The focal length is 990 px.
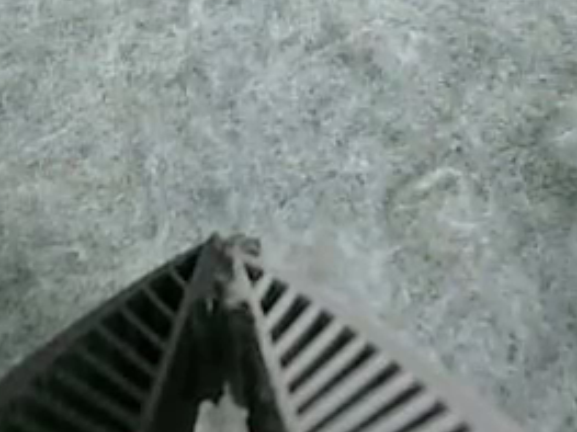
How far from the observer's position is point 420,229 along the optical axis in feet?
0.663

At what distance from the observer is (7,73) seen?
0.211 m

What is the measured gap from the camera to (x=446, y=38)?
225 mm

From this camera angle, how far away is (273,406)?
0.322 feet

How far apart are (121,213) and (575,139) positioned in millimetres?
99

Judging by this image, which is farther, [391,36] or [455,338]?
[391,36]

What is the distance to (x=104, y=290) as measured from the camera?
0.624 ft

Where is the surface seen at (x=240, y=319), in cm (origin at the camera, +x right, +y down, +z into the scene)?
(-0.5, 1.2, 11.4)

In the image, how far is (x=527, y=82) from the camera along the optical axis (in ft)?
0.727

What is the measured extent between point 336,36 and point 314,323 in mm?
125

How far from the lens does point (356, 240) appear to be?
0.655 feet

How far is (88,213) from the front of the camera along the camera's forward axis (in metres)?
0.197

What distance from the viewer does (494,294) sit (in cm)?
19.7

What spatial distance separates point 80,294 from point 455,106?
9.0cm

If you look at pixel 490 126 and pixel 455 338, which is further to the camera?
pixel 490 126

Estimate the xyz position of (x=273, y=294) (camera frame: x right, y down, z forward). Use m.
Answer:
(-0.002, 0.009, 0.117)

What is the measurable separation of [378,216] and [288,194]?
0.019 m

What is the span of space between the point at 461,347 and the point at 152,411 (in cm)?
10.2

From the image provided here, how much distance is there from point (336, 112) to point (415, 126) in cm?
1.7

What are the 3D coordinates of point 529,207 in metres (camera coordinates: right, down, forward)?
(0.050, -0.002, 0.206)
